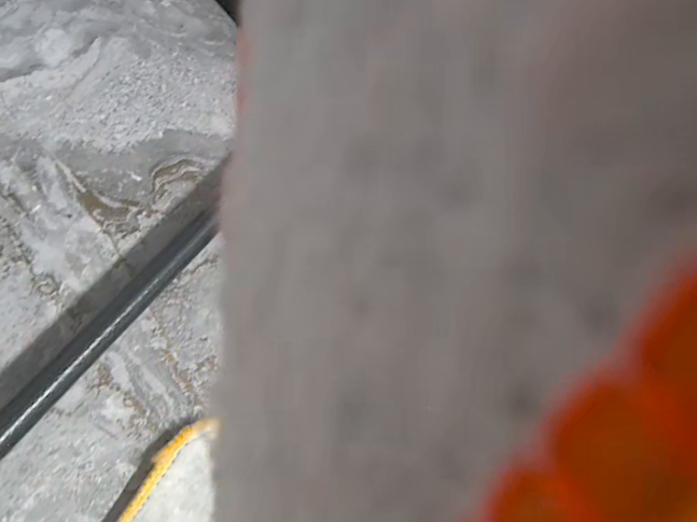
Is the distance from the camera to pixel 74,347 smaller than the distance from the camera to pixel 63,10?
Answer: yes
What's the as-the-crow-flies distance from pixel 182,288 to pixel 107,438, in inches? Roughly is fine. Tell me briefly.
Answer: Pixel 182,288 and pixel 107,438 are 3 inches apart.
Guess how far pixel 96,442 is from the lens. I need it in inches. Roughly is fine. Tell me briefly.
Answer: The distance between the lens and pixel 96,442 is 11 inches.
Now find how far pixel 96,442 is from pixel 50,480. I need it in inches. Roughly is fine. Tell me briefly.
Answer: The vector from pixel 50,480 to pixel 96,442 has a length of 1 inch.
